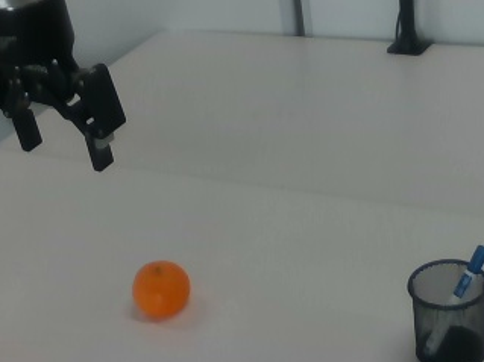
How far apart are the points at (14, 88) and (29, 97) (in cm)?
1.6
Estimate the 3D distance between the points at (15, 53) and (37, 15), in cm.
3.9
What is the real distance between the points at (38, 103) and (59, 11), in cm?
9.8
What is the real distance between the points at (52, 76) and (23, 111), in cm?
9.1
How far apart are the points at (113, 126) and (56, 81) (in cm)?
6.2
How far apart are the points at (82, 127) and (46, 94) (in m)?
0.042
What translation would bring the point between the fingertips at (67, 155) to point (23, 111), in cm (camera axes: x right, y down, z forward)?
-4.2, -4.2, -0.2
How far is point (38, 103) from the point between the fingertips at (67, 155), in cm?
6.3
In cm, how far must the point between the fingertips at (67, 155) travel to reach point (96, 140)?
6.3
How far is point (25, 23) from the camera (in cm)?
76.1
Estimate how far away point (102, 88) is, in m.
0.800
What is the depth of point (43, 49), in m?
0.779
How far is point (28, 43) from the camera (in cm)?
77.1
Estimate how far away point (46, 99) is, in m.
0.818
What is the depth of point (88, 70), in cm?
79.2
